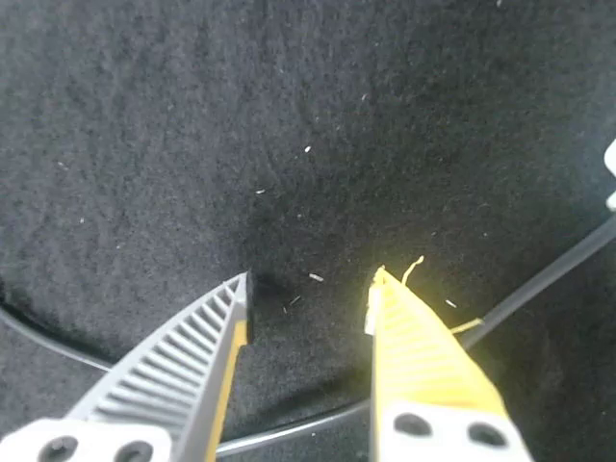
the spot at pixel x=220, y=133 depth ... 0.12 meters
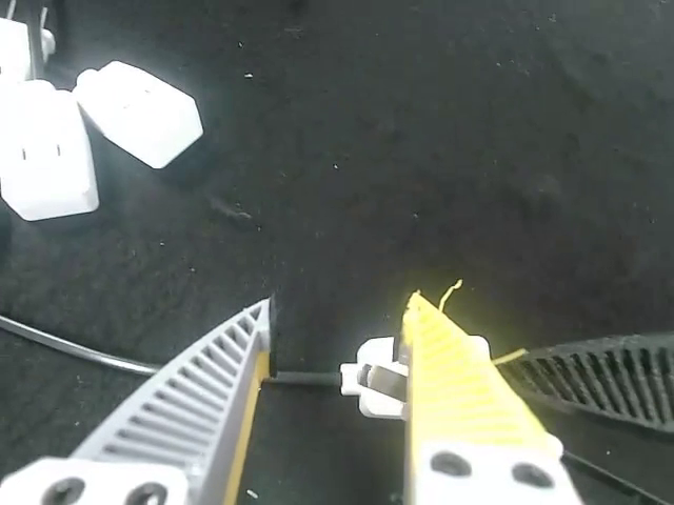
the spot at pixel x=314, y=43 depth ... 0.27 meters
